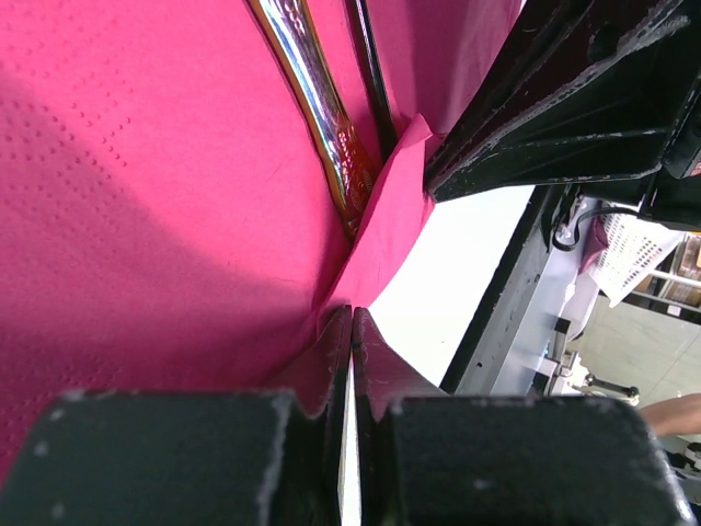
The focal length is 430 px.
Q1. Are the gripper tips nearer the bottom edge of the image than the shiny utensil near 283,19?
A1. Yes.

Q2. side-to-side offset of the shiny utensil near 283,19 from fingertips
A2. 1.3 cm left to line up with the shiny utensil near 283,19.

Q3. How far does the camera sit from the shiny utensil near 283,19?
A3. Maybe 9.1 cm.

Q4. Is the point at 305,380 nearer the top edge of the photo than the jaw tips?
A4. No.

